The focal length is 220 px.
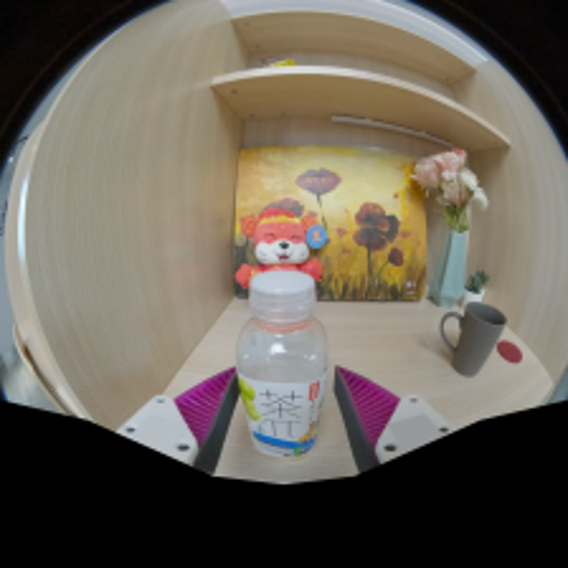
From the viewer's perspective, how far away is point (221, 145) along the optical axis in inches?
15.95

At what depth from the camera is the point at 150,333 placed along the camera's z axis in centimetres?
24.1

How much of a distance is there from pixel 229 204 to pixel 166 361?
0.379m

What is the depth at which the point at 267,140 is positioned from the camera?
0.525m

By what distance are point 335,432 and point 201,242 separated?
364 mm

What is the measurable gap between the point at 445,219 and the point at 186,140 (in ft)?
1.904

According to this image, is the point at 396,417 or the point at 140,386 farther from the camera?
the point at 140,386

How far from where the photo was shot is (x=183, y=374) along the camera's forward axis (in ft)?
0.960

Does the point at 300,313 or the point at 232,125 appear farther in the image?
the point at 232,125

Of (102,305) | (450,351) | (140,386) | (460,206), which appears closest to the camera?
(102,305)

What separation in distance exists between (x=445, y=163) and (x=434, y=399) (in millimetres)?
466

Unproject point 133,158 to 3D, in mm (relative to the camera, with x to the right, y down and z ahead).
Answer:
(-169, -139, 171)

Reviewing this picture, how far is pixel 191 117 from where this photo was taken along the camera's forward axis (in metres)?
0.262

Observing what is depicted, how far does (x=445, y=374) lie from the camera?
25.8 cm

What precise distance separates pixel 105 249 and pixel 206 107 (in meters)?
0.330

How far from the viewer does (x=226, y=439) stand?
19.0 cm

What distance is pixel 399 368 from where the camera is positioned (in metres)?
0.293

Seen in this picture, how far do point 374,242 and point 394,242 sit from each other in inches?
2.18

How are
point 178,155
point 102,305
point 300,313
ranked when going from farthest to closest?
point 178,155 > point 102,305 > point 300,313

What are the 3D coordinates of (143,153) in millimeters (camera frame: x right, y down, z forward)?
(-167, -153, 185)

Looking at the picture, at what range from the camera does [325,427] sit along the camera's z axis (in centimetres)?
20.9

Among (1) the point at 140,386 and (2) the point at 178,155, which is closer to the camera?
(1) the point at 140,386

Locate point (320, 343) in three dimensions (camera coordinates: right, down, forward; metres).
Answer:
(0.023, 0.038, 0.134)
